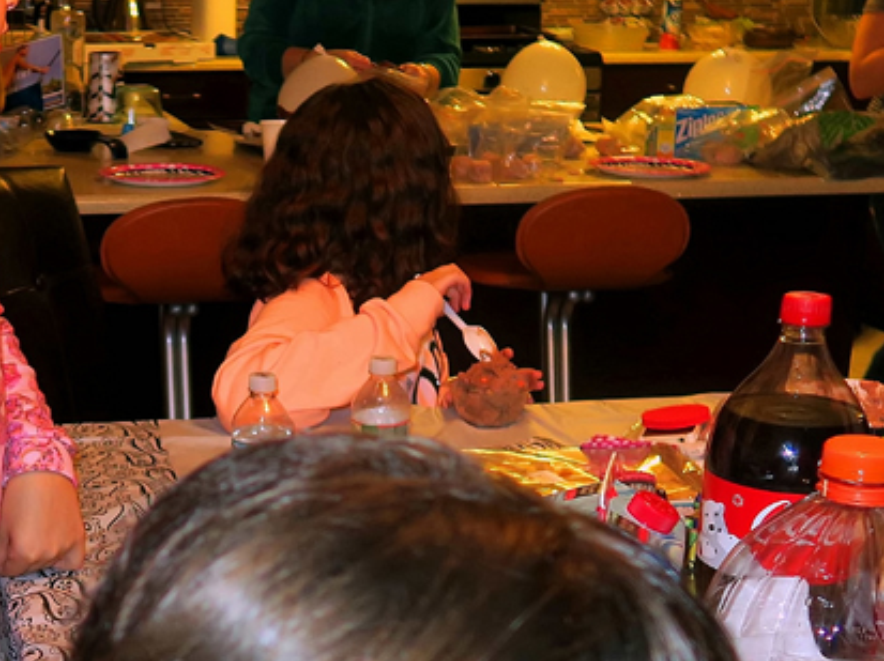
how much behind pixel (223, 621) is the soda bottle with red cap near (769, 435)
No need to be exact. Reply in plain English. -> 72 centimeters behind.
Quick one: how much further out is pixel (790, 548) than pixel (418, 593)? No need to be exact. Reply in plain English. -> Pixel (790, 548) sits 57 centimeters further back.
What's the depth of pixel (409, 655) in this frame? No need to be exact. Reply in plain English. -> It's roughly 70 centimeters from the lens.
